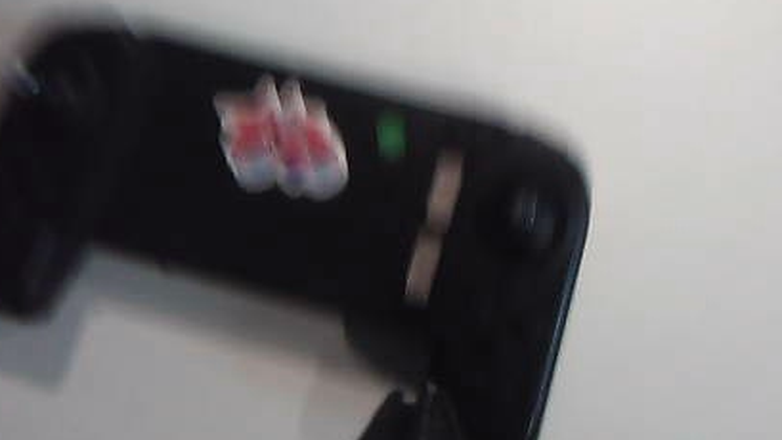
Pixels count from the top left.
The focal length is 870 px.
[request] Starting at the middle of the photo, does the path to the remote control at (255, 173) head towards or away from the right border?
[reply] Away from
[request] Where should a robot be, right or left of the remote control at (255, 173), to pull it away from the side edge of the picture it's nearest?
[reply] Right
